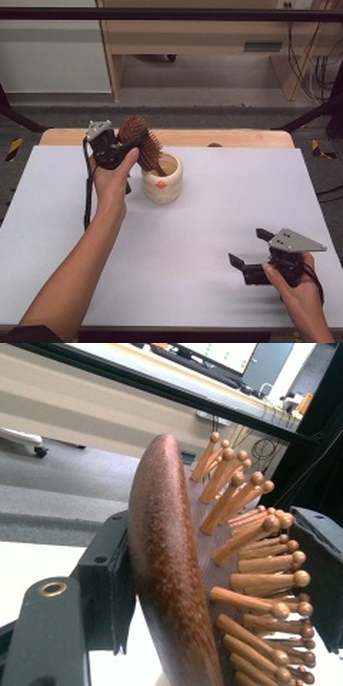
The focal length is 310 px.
Of the point at (16, 379) and the point at (267, 442), the more distant from the viewpoint is the point at (267, 442).
Of the point at (232, 436) and the point at (149, 670), the more distant from the viewpoint is the point at (232, 436).
Of the point at (42, 423) and the point at (95, 484), the more distant from the viewpoint is the point at (95, 484).
The distance between the lens and the point at (266, 472) is 1.64 m.
From the point at (16, 379) to the point at (267, 442) it is 1.13 m.
